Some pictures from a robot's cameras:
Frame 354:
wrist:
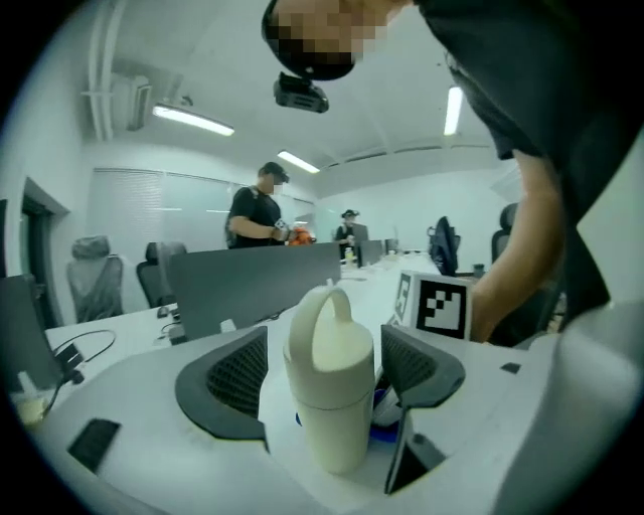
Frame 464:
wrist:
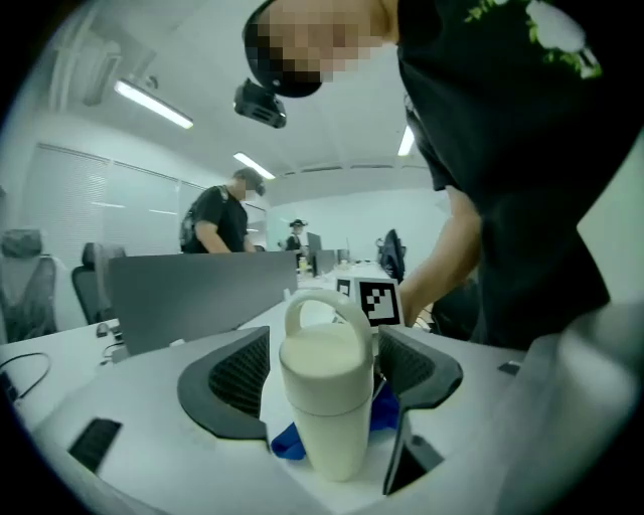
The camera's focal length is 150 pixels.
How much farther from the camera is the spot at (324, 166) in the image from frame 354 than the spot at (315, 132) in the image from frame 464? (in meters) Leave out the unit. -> 1.57
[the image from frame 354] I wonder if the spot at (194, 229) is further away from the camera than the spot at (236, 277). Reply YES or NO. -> YES
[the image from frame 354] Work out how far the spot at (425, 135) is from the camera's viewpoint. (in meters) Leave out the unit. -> 2.46
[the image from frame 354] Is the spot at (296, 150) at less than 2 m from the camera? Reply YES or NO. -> NO
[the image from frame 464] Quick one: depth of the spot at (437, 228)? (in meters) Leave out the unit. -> 3.34
